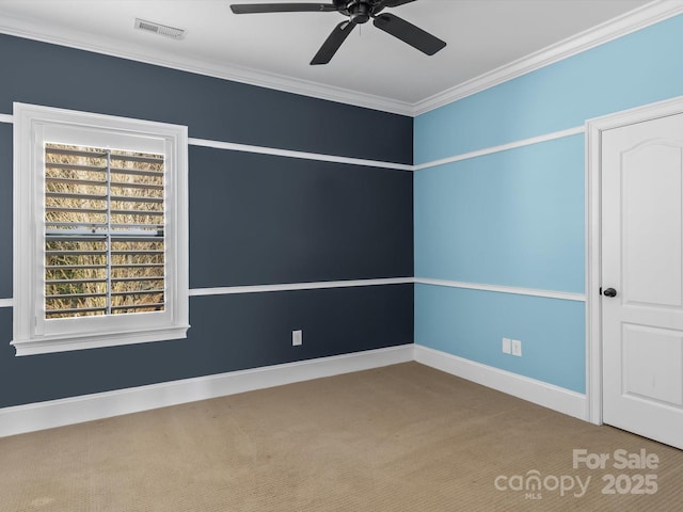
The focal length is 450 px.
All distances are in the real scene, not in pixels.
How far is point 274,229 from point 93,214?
141cm

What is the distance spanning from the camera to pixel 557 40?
326 centimetres

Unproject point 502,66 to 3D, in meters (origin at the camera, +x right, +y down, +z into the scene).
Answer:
(1.34, -1.58, 3.75)

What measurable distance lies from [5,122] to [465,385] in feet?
13.2

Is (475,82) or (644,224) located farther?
(475,82)

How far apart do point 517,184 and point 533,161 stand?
0.73 ft

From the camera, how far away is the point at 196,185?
3.61 meters

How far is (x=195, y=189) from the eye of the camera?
3609 millimetres

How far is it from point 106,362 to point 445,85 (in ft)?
12.1

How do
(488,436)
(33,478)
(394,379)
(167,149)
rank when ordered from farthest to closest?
(394,379) > (167,149) > (488,436) > (33,478)

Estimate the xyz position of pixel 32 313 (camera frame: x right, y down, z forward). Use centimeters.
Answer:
(-208, 38, 304)

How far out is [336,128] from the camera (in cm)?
431

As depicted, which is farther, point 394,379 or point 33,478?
point 394,379

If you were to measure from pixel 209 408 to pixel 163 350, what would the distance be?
57 centimetres

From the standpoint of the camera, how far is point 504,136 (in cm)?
384

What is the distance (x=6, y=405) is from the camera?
2984 millimetres

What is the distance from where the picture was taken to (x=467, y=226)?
13.8 feet

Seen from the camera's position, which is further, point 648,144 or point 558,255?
point 558,255

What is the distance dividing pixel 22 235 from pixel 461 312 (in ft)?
11.7

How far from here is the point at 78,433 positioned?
3014 mm

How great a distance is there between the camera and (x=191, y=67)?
358 centimetres

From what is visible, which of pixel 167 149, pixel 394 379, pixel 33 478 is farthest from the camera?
pixel 394 379

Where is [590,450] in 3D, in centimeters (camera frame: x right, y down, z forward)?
(151, 118, 274)
